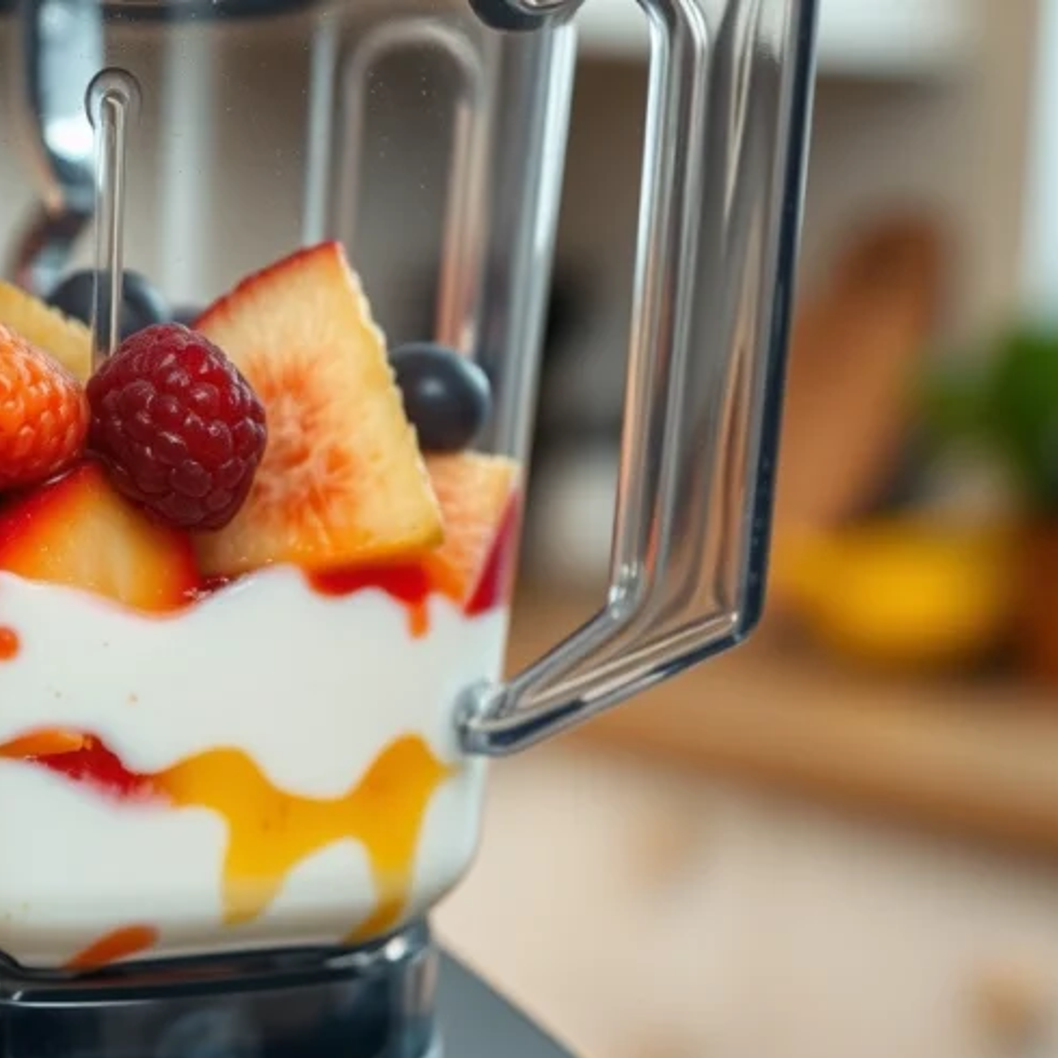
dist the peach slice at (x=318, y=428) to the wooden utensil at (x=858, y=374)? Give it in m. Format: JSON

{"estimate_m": 0.95}

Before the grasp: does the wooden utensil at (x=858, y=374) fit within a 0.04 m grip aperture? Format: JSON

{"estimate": false}

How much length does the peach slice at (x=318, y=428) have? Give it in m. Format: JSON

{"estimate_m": 0.05}

